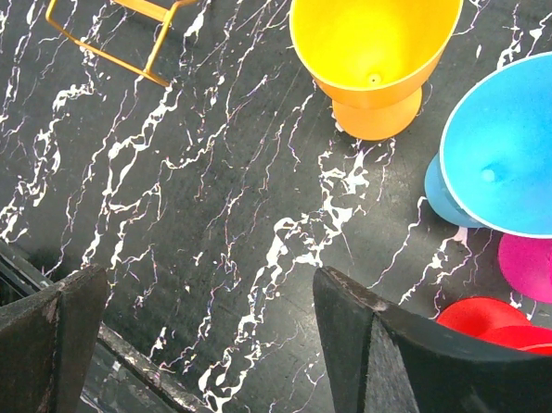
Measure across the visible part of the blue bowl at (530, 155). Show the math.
Physical span ≈ 8.1 cm
Opposite edges: (530, 57), (530, 236)
Span in pixels = 236 - 57 = 179 px
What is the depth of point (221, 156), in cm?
41.2
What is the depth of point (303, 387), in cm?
38.3
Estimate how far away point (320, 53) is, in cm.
25.5
